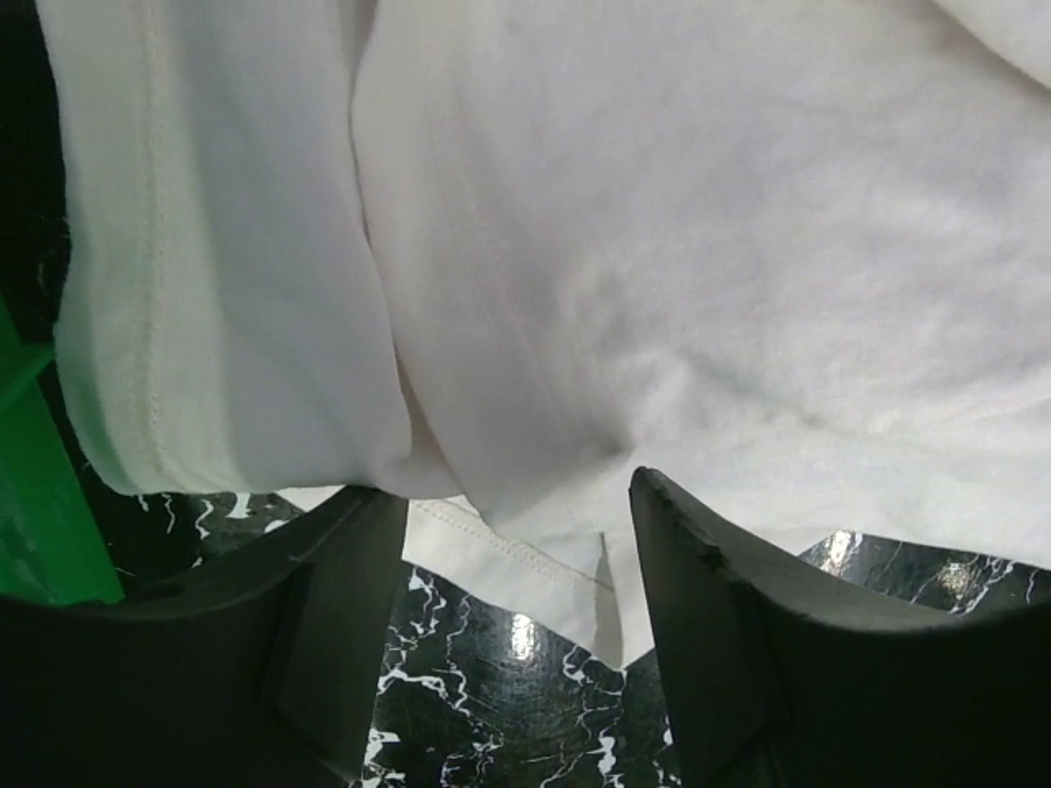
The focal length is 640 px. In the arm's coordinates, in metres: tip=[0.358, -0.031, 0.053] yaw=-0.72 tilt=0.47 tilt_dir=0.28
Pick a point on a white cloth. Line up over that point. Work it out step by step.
White cloth: at (720, 245)
Going straight down, the gripper lands at: (518, 481)
Gap right in the image: about 0.045 m
Gap up in the image: about 0.052 m
Image right, in the arm's axes = (cos(yaw), sin(yaw)) = (cos(-0.72), sin(-0.72)) = (0.752, -0.659)
Image up, in the arm's axes = (-sin(yaw), cos(yaw)) = (0.659, 0.752)
Move = gap right * image right + gap up * image up = 0.045 * (0.752, -0.659) + 0.052 * (0.659, 0.752) = (0.068, 0.009) m
Goal = tip + move = (0.358, -0.031) + (0.068, 0.009) = (0.426, -0.022) m
Length of the move = sqrt(0.068^2 + 0.009^2) = 0.069 m
Already lined up (within 0.02 m)? 0.069 >= 0.02, so no
